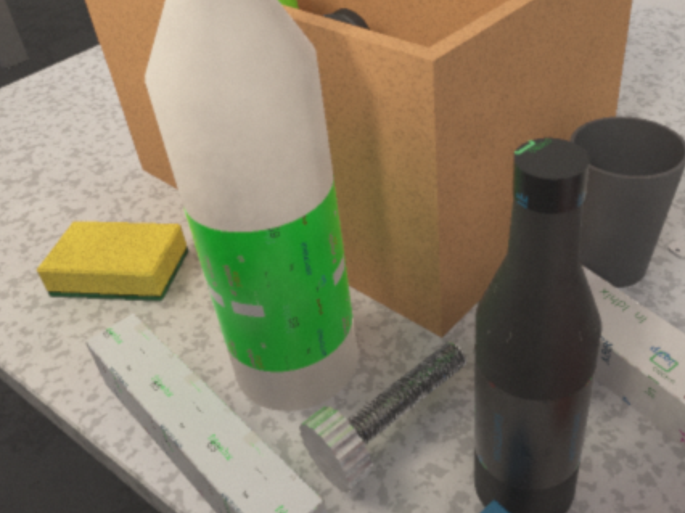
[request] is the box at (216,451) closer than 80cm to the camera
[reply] yep
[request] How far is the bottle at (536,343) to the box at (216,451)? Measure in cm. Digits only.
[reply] 20.1
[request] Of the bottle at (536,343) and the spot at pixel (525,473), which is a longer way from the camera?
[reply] spot at pixel (525,473)
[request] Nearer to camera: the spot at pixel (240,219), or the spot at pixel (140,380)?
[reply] spot at pixel (240,219)
